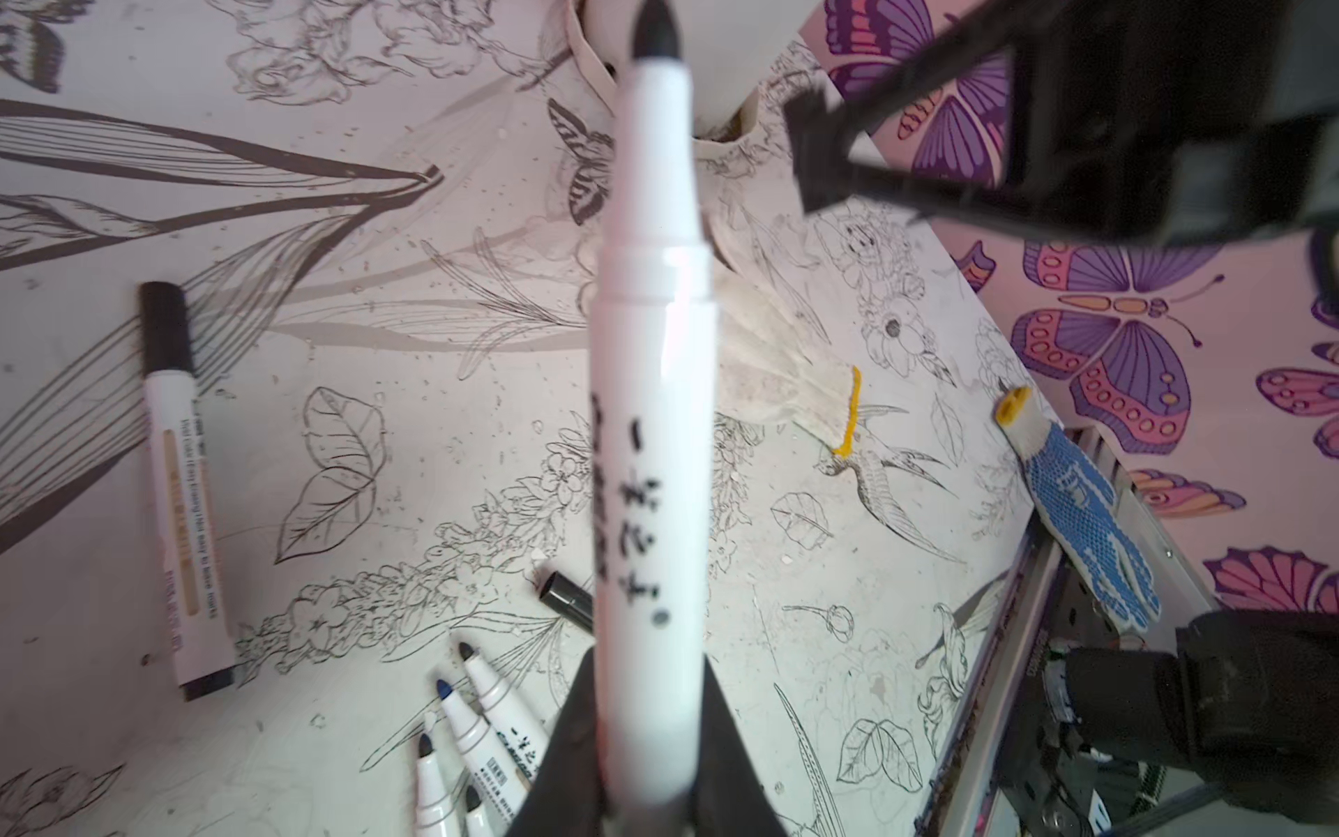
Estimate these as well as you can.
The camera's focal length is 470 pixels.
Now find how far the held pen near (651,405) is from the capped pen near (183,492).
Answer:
0.192 m.
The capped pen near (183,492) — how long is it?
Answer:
0.137 m.
